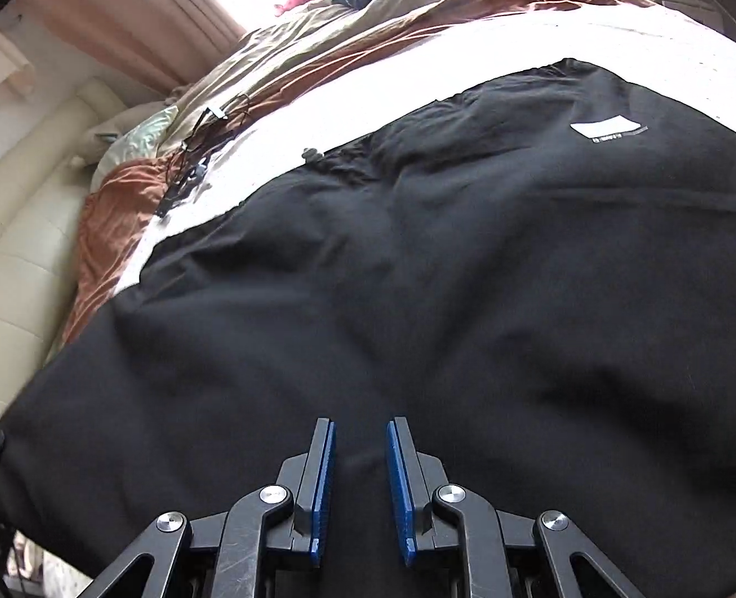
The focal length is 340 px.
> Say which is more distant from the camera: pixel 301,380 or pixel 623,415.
Farther: pixel 301,380
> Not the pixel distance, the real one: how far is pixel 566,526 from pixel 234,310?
Roughly 17.1 centimeters in a straight line.
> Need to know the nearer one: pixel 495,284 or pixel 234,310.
Pixel 495,284 is nearer the lens.
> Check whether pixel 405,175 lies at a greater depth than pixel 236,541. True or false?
True
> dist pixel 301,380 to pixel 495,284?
About 9.4 centimeters apart.
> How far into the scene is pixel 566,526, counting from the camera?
Somewhere near 5.8 centimeters.
